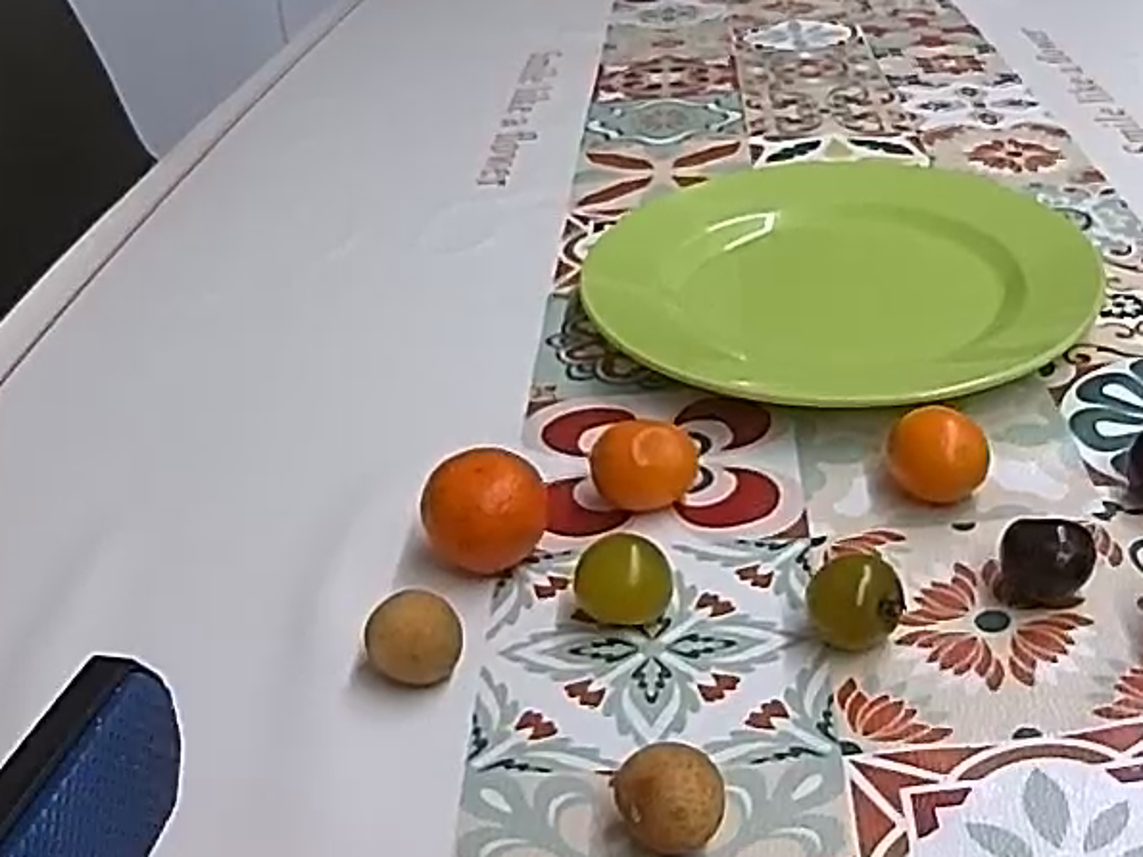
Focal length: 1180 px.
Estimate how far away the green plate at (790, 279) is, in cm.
49.0
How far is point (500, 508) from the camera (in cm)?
35.1
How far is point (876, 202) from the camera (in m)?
0.56
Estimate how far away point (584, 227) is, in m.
0.59
